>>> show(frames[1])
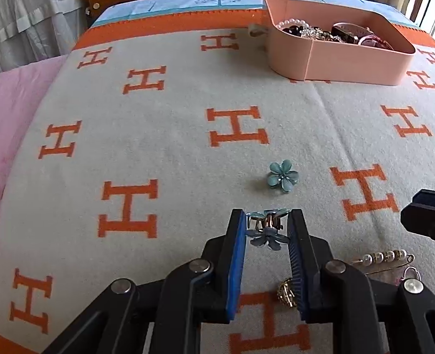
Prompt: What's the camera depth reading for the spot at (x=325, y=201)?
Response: 0.167 metres

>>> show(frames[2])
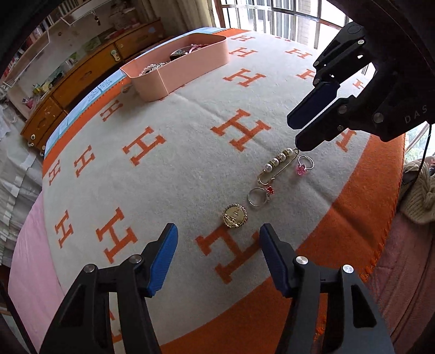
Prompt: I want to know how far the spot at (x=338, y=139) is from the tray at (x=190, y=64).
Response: 0.224 metres

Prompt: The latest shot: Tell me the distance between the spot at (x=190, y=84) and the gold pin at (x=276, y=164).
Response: 0.182 metres

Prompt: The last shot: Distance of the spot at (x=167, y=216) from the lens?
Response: 0.143 metres

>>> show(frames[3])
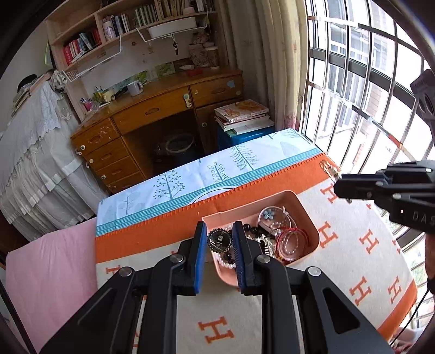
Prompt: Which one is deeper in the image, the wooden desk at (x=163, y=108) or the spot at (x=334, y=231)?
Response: the wooden desk at (x=163, y=108)

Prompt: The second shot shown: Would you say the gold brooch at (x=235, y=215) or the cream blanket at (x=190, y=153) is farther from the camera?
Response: the cream blanket

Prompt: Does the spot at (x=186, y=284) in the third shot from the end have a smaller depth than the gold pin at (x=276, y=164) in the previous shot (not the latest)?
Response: yes

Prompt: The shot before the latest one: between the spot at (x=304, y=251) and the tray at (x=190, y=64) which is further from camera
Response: the tray at (x=190, y=64)

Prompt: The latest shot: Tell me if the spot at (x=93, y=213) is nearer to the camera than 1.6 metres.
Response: yes

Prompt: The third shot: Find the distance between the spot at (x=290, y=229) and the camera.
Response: 0.261 metres

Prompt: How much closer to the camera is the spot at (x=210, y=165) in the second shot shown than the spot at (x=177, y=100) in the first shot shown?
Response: 0.077 metres

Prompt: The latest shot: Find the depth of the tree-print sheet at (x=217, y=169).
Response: 0.427 metres

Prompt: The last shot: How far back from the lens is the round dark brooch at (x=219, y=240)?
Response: 0.124 metres

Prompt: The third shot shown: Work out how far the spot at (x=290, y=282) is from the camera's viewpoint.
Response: 0.064 metres

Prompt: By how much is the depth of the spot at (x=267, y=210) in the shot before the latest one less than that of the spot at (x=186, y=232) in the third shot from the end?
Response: 0.032 metres

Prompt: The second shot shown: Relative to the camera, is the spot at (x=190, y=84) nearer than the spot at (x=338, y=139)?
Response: no

